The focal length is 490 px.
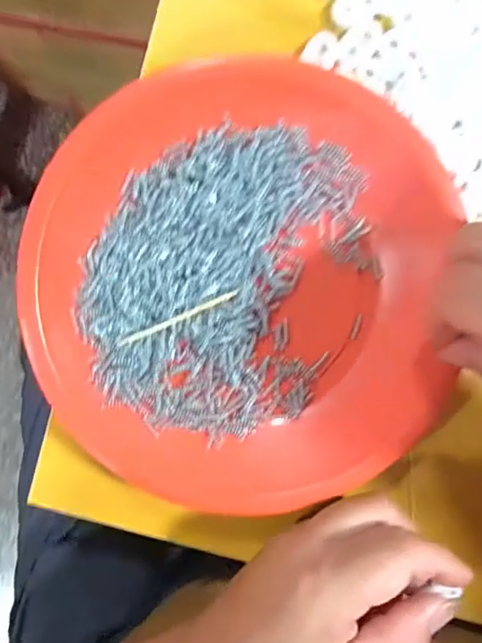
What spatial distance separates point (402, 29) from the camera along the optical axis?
224mm

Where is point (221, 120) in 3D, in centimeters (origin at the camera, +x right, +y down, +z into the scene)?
(-0.9, -9.1, 21.9)

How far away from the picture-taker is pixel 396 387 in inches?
8.96

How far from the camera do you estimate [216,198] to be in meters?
0.223

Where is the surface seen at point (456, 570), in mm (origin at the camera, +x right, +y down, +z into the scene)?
(87, 101, 197)

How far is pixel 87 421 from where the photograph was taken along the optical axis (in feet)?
0.719

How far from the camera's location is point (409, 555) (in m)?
0.190

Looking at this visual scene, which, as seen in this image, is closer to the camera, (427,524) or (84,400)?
(84,400)

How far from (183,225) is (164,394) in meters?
0.080

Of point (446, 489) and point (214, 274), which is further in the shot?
point (446, 489)

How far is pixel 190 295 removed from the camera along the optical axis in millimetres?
225

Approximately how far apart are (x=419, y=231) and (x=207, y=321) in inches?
4.08

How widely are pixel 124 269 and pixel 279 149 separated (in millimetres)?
90

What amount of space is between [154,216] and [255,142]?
57mm

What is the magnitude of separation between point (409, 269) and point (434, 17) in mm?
117

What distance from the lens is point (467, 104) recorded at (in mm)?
225

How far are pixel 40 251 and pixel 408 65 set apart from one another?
0.187 metres

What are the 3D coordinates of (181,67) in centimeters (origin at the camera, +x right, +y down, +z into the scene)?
(-2.6, -10.9, 20.8)

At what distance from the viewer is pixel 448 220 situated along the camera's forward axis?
21.0cm

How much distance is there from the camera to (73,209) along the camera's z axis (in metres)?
0.215
